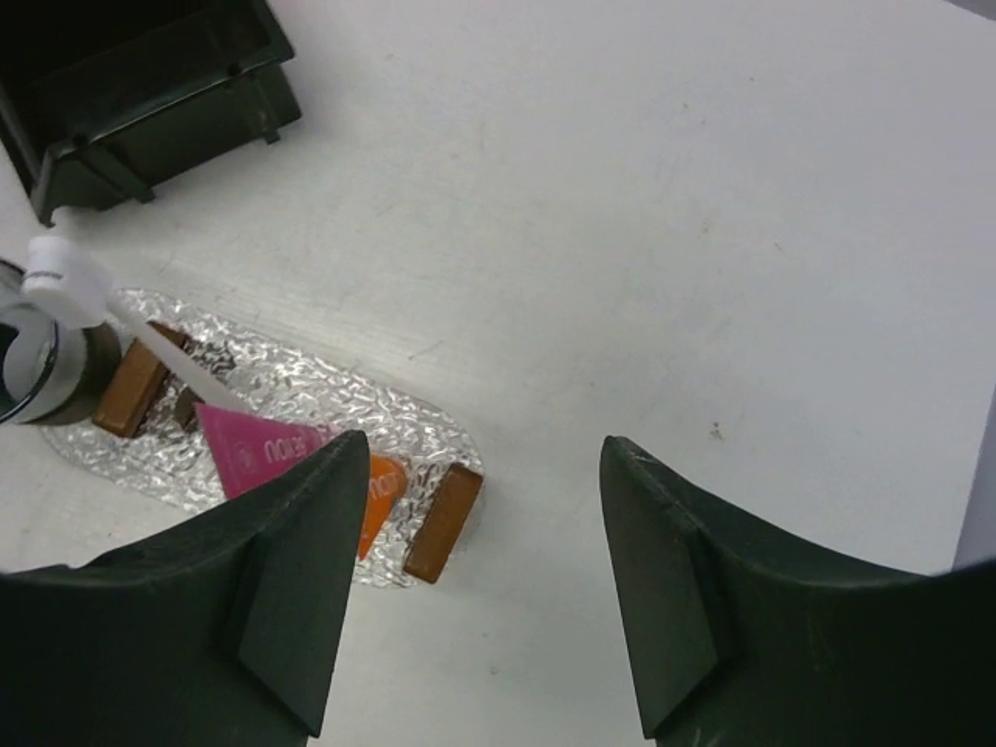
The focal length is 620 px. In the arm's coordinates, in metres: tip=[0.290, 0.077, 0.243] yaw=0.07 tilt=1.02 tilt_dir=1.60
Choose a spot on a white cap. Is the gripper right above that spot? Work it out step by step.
White cap: at (67, 284)
Where the gripper would land: (458, 459)
Error right in the image ≈ -0.136 m
Error up in the image ≈ 0.055 m
Image right, in the arm's axes = (cos(yaw), sin(yaw)) = (cos(0.07), sin(0.07)) = (0.998, 0.070)
Image up, in the arm's axes = (-sin(yaw), cos(yaw)) = (-0.070, 0.998)
Move = error right × image right + error up × image up = -0.136 × (0.998, 0.070) + 0.055 × (-0.070, 0.998) = (-0.140, 0.045) m
New position = tip + move = (0.290, 0.077) + (-0.140, 0.045) = (0.150, 0.122) m
Length of the move = √((-0.140)² + 0.045²) = 0.147 m
Lined up (within 0.02 m)? 0.147 ≥ 0.02, so no
